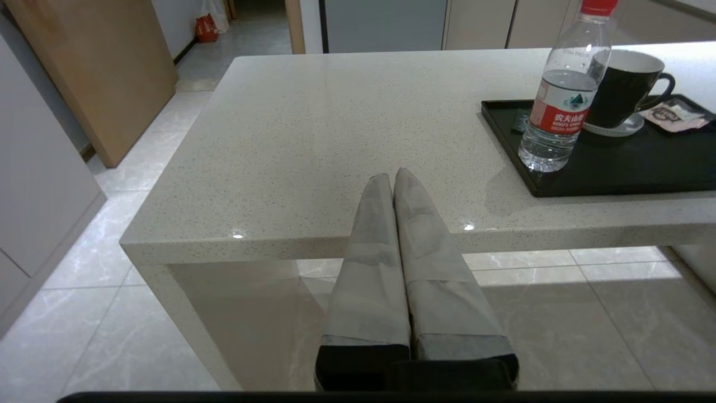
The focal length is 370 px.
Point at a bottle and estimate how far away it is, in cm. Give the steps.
Position in the image: (575, 68)
Edges: (543, 74), (595, 92)
Size in the image = sqrt((595 - 543)^2 + (92 - 74)^2) = 55 px
True size: about 6.2 cm
Distance = focal length * true size / size in the image = 370 * 6.2 / 55 = 41.7 cm
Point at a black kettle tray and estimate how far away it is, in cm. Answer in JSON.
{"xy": [657, 161], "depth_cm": 52.8}
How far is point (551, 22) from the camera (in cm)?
203.1
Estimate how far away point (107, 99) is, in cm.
210.4
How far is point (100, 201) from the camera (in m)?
1.862
